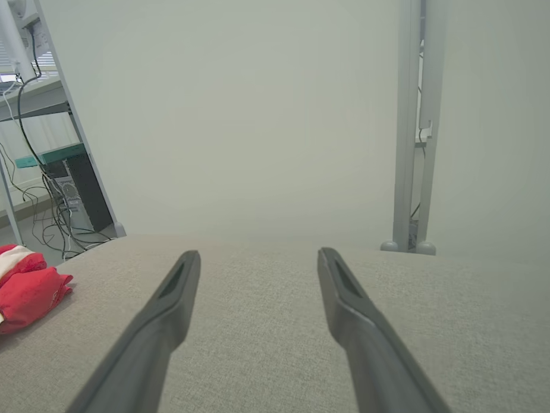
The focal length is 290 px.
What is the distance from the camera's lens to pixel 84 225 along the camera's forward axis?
60.43 inches

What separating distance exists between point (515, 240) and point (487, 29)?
37.4 centimetres

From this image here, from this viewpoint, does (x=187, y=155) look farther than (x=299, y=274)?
Yes

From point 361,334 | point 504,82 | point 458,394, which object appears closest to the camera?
point 361,334

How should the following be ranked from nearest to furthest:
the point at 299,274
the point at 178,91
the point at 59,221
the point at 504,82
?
the point at 299,274
the point at 504,82
the point at 178,91
the point at 59,221

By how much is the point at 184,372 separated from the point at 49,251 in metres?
1.753

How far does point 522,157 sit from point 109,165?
1.061m

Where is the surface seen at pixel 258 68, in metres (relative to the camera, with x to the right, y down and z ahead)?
(-0.036, -0.296, 0.657)

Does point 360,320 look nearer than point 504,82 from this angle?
Yes

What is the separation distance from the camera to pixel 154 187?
90.3 centimetres

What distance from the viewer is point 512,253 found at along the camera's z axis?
0.581 meters

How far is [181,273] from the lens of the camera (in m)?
0.091

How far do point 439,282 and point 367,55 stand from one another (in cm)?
44.0

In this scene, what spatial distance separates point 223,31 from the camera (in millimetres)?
661

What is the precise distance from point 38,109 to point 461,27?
51.40 inches

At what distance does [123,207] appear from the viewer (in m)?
0.999

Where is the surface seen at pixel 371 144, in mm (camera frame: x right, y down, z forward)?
(196, -124, 623)

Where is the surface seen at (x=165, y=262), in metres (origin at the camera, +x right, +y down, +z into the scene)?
(-0.171, 0.087, 0.441)

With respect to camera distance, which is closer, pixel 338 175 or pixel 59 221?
pixel 338 175

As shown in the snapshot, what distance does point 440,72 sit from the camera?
0.544 meters

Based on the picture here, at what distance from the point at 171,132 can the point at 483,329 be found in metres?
0.786

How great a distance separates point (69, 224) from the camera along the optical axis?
1.535 m

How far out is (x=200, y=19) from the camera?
2.198 feet
